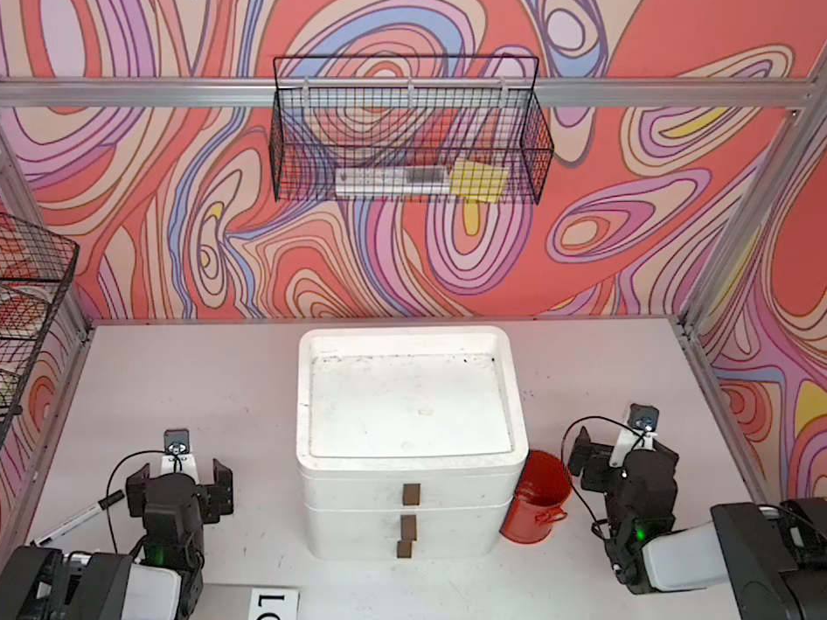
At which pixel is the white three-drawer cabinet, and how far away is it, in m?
(411, 442), 0.769 m
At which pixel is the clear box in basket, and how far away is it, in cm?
(398, 180), 82.8 cm
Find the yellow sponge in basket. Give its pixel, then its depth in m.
(476, 179), 0.926 m
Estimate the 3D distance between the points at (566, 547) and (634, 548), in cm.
22.6
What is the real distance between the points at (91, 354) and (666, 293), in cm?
110.4
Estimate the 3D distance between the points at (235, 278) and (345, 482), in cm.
57.9
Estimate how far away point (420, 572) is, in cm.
92.2
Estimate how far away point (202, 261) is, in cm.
116.4
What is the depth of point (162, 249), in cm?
114.4
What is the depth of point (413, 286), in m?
1.214
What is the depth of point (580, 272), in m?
1.193
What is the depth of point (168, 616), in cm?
67.2
